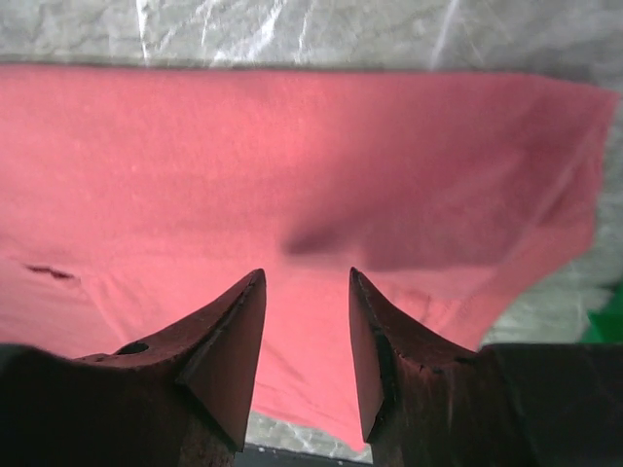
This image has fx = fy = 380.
In which direction and by how much should the end effector translate sideways to align with the cloth @ <152, 185>? Measure in metres. Round it.

0.08m left or so.

If the end effector travels 0.1m straight along where it's pointed, does it stop short of the cloth @ <152, 185>? Reply YES or NO.

NO.

